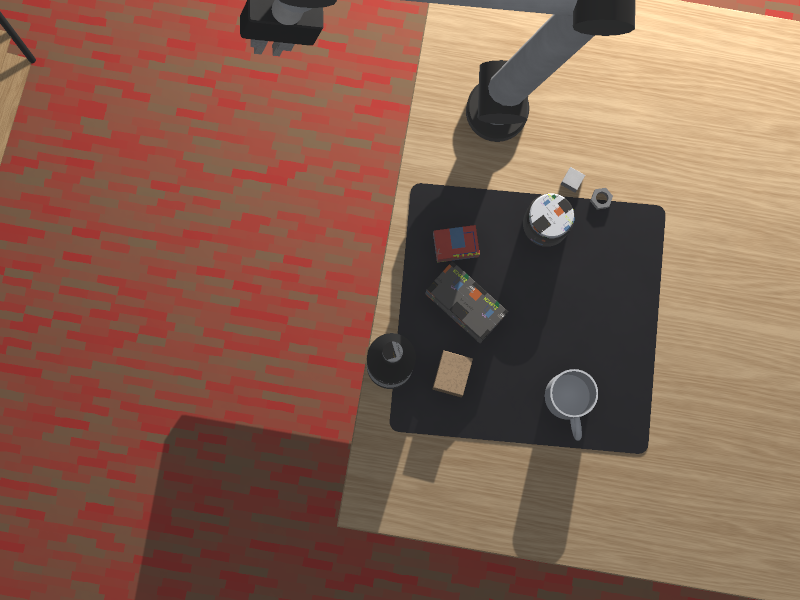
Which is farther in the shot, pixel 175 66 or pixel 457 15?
pixel 175 66

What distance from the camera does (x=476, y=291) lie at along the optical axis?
291.8 cm

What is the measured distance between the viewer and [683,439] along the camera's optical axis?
2.975 m

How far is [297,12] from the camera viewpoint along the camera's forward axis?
2.495 meters

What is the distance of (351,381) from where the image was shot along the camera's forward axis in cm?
366.2

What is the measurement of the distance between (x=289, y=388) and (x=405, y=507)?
759mm

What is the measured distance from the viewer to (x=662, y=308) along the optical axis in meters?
2.998

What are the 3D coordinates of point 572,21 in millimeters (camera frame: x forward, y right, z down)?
(2372, 228, -368)

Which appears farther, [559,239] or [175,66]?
[175,66]

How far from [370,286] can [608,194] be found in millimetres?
812

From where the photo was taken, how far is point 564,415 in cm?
289.1

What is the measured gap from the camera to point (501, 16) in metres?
3.046

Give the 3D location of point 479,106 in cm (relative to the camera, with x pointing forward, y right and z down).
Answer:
(287.2, 12.7, -30.9)

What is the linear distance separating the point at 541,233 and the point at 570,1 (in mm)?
671

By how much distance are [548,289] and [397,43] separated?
94.1 cm

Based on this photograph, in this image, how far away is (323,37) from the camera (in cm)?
373.8

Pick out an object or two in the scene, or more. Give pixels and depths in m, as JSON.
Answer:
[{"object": "mug", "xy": [571, 397], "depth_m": 2.972}, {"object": "box", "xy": [466, 302], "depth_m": 2.916}]

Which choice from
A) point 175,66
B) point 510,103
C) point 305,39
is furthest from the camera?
point 175,66
